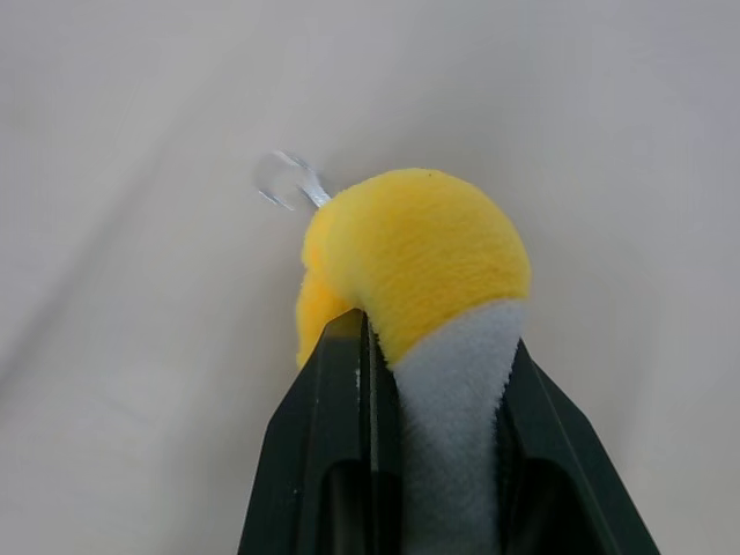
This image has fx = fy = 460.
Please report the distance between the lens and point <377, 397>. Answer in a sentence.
From the viewpoint of this photo, point <377, 397> is 6.3 cm away.
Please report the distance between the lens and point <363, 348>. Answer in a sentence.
From the viewpoint of this photo, point <363, 348> is 6.9 cm away.
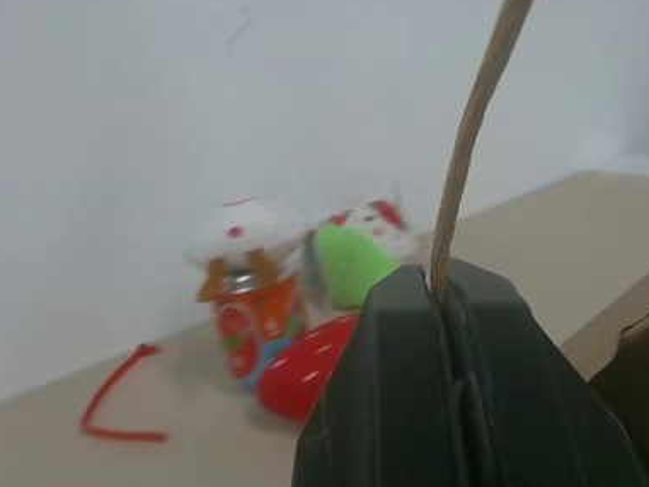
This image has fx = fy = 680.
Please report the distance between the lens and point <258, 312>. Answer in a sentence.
From the viewpoint of this photo, point <258, 312> is 43.5 cm away.
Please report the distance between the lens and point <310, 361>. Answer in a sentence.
From the viewpoint of this photo, point <310, 361> is 39.7 cm away.
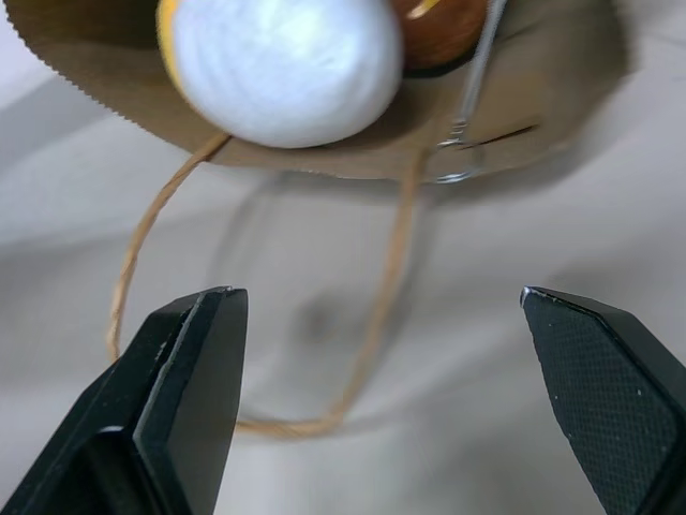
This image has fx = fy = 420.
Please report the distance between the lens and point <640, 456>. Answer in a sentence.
From the viewpoint of this photo, point <640, 456> is 6.2 cm away.
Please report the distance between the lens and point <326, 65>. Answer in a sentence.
From the viewpoint of this photo, point <326, 65> is 11.4 cm away.
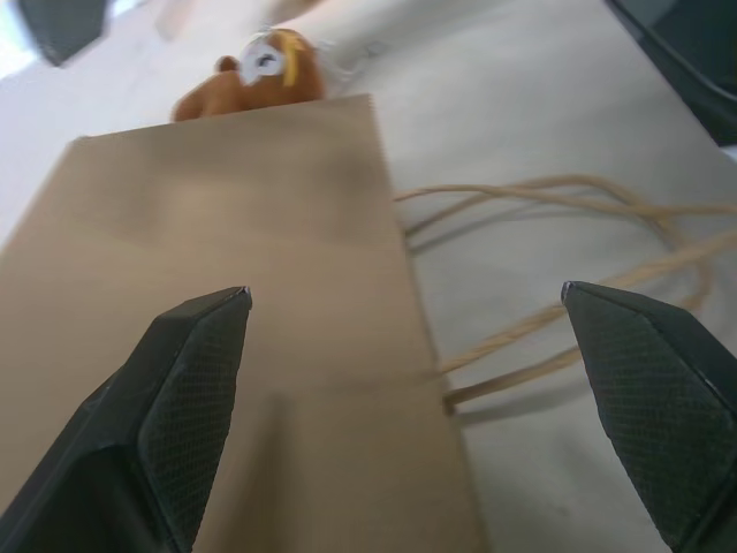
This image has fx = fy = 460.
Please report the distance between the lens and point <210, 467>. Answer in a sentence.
From the viewpoint of this photo, point <210, 467> is 7.6 cm away.
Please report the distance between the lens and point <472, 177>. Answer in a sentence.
From the viewpoint of this photo, point <472, 177> is 17.8 cm away.
